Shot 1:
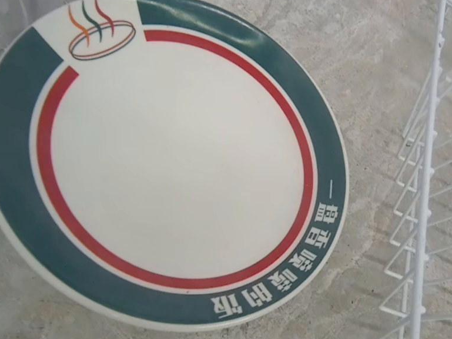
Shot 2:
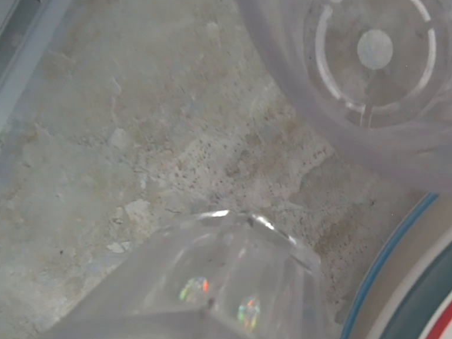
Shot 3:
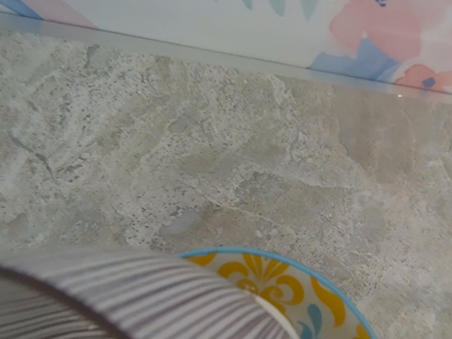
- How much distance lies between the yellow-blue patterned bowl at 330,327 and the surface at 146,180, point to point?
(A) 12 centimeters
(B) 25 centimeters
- A
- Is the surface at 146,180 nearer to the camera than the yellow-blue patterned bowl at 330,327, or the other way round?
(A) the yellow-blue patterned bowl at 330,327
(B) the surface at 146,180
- A
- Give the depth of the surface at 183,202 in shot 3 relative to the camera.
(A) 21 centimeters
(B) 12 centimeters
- A
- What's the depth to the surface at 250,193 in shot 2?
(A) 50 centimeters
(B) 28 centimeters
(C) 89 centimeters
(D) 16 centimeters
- D
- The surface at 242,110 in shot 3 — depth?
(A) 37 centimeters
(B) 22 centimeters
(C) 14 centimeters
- B
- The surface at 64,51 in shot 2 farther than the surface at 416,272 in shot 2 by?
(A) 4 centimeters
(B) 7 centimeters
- B
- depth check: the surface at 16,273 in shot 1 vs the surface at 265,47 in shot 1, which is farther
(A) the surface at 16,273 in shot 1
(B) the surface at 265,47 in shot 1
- B
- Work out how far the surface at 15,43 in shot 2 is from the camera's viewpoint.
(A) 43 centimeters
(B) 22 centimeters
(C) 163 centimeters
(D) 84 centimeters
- B
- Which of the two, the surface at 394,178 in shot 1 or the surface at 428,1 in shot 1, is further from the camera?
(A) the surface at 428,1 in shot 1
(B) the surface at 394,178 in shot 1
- A
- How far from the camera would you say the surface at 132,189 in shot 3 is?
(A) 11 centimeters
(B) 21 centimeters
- B
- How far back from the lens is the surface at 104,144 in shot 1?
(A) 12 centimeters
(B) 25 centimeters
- B
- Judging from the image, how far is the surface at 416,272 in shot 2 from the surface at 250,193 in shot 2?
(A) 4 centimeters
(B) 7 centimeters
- B
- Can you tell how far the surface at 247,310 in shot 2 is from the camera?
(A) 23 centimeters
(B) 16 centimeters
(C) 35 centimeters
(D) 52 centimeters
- B
